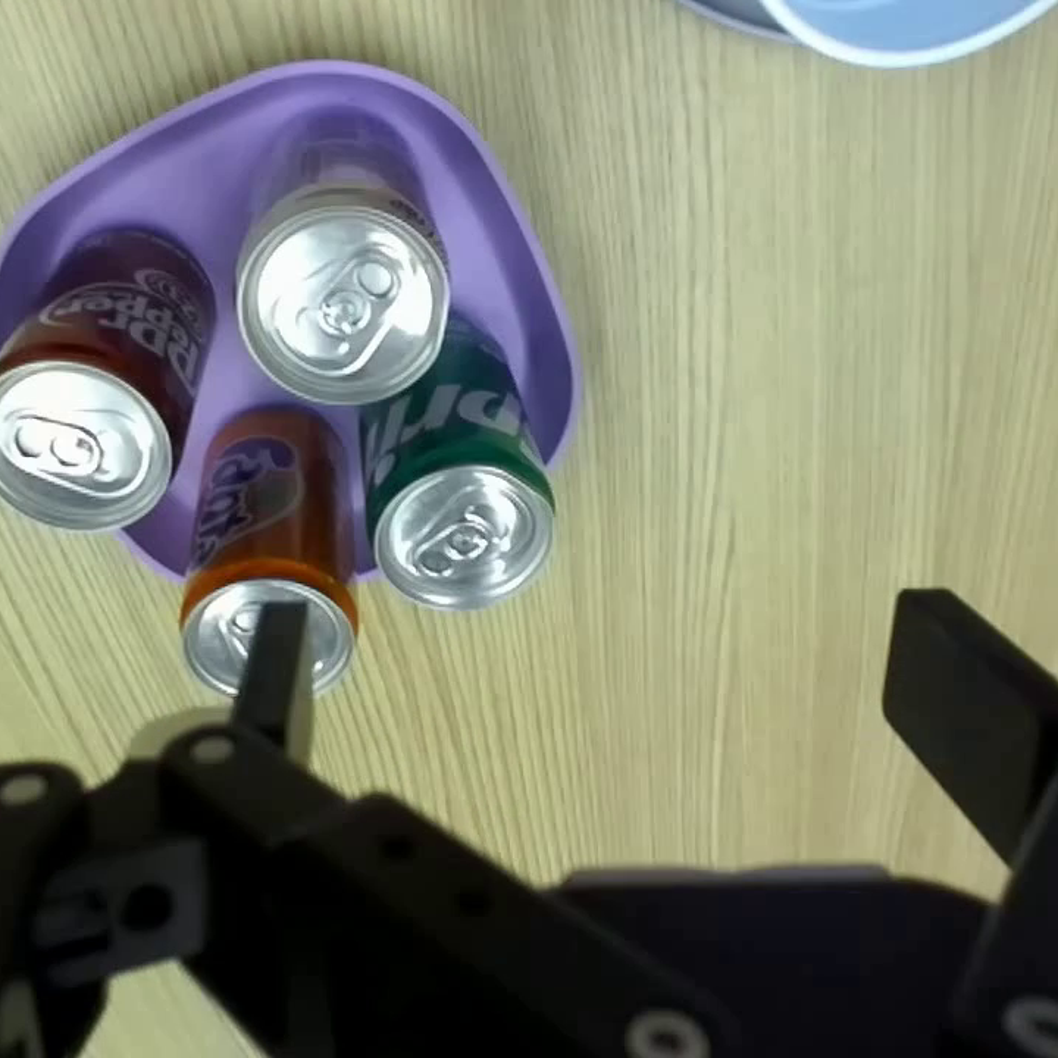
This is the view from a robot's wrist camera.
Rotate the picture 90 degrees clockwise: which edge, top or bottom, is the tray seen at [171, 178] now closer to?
Top
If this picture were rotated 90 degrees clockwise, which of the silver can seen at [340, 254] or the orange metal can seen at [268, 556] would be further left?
The orange metal can
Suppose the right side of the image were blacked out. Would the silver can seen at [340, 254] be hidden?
No
